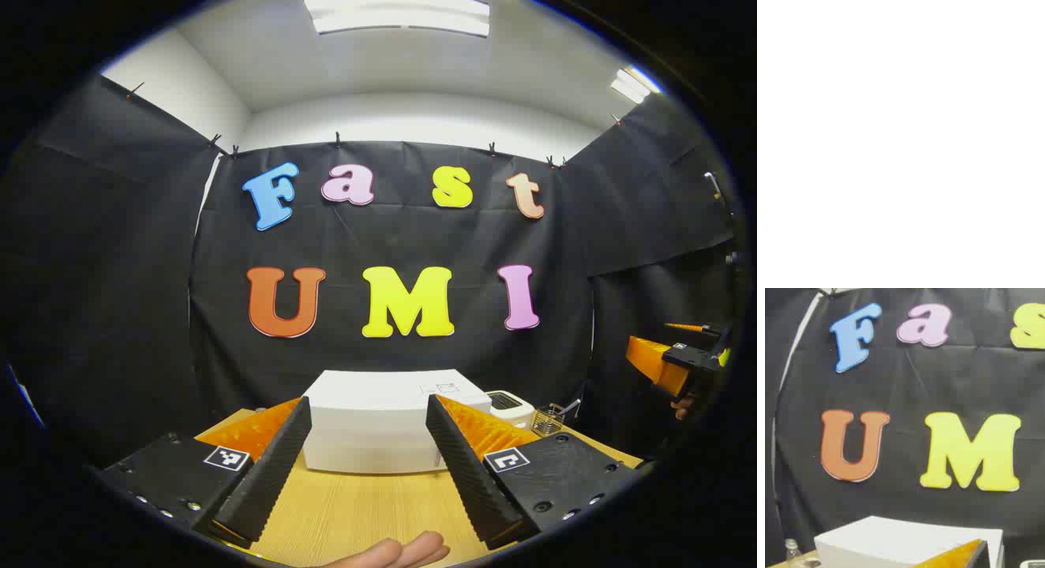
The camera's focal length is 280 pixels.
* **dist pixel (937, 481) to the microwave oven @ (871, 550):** 47 cm.
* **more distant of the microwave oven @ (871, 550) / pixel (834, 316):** Pixel (834, 316).
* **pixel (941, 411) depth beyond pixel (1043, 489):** 22 cm.
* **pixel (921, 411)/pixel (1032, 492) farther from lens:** Pixel (921, 411).
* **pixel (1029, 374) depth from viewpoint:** 93 cm.
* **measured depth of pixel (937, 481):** 97 cm.
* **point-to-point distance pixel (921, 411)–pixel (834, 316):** 75 cm.
